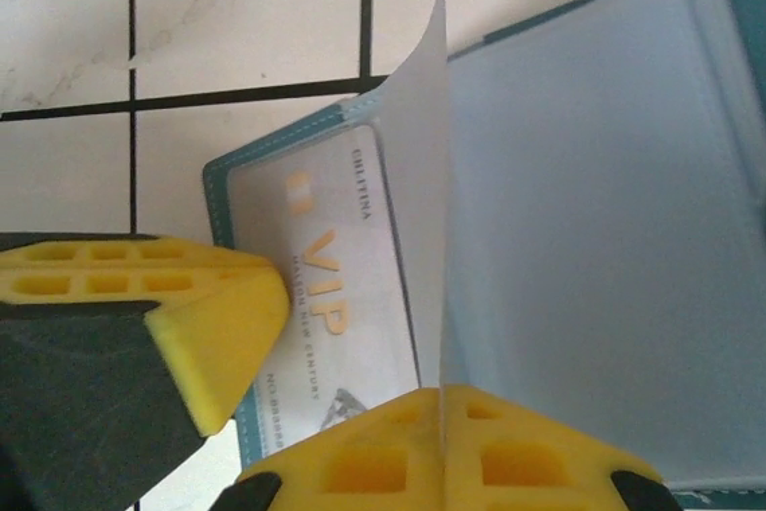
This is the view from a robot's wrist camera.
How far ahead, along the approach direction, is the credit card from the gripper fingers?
Around 2.7 inches
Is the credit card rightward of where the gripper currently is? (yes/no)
No
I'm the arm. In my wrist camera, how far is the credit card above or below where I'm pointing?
Up 0.4 inches
